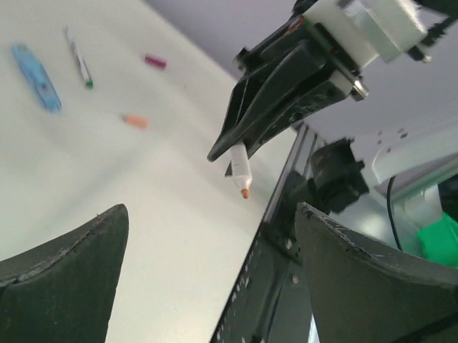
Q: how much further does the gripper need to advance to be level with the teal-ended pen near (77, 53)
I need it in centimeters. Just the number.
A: 36.6
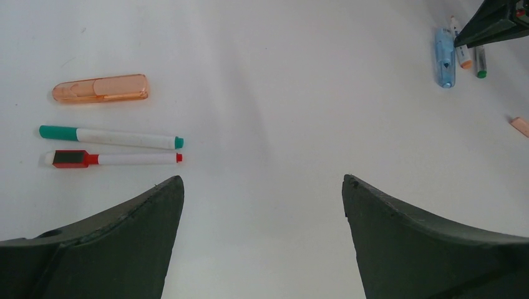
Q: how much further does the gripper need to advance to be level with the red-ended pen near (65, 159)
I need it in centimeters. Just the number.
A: 5.7
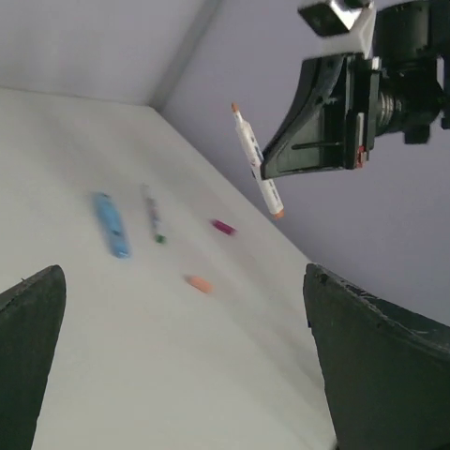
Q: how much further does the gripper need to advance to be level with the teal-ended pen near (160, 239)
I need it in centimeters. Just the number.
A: 26.3
